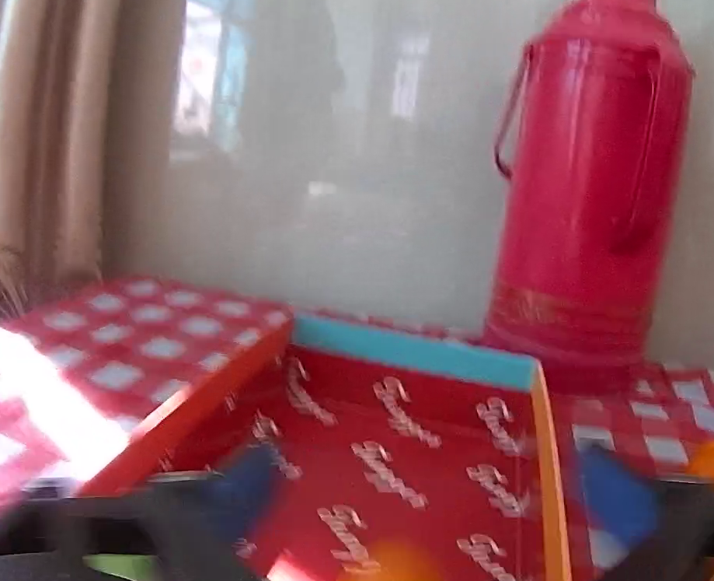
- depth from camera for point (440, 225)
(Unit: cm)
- about 60.1 centimetres
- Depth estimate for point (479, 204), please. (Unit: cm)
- about 58.6 centimetres
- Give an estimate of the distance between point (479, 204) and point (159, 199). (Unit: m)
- about 0.380 metres
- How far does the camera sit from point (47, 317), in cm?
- about 48.0 centimetres
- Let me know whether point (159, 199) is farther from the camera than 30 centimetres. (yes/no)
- yes
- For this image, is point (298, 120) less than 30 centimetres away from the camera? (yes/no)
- no
